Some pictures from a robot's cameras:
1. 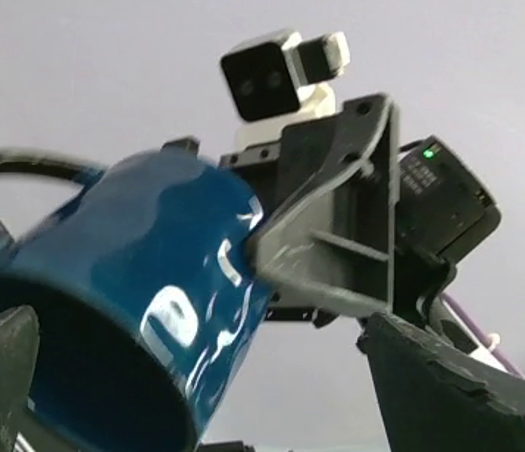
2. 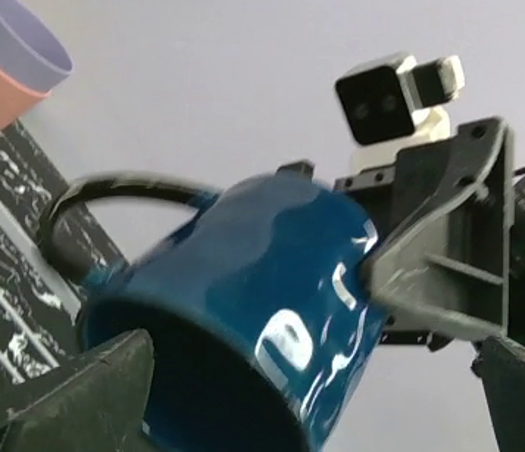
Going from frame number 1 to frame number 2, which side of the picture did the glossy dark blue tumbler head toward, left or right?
right
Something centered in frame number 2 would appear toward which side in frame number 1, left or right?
left
